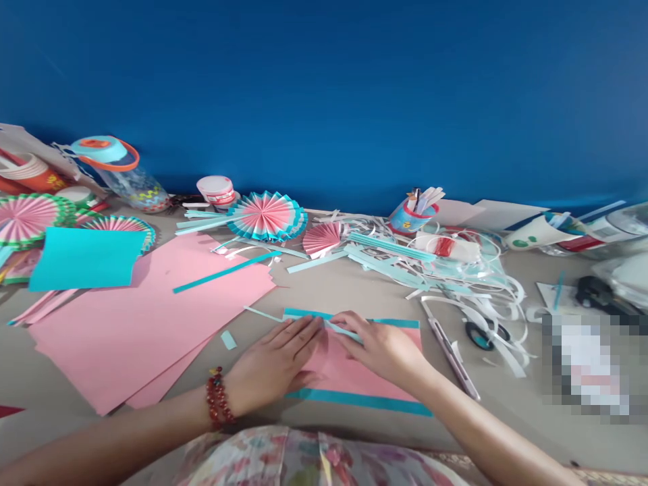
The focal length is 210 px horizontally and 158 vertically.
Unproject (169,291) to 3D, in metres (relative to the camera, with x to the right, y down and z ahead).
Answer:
(-0.267, 0.110, 0.334)

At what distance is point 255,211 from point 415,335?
1.240ft

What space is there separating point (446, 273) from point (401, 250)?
10.3 centimetres

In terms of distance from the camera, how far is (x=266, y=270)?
0.391 meters

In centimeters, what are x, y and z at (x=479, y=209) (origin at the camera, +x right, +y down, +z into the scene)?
(29.6, -8.7, 44.9)

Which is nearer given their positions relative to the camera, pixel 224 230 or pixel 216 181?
pixel 216 181

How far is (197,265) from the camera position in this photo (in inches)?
14.64

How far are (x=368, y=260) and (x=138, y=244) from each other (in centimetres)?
44.7

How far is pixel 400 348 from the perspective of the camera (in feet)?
0.887

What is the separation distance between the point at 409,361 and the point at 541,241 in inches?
17.39

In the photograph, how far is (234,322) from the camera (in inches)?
12.92

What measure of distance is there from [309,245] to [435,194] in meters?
0.265

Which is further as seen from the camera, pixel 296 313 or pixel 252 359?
pixel 296 313

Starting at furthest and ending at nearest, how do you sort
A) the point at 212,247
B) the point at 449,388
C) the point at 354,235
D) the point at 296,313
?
the point at 354,235, the point at 212,247, the point at 296,313, the point at 449,388

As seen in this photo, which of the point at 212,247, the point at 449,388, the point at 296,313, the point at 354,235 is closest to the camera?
the point at 449,388

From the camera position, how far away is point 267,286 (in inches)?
14.64

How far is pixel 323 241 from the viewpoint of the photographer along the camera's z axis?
0.439m

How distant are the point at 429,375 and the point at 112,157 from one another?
59.9 cm

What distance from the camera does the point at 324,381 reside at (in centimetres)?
30.2

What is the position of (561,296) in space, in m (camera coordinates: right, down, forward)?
(0.458, 0.139, 0.478)

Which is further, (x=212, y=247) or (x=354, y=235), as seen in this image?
(x=354, y=235)

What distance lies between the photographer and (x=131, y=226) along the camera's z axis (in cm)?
38.0

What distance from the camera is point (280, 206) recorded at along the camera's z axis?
1.334ft
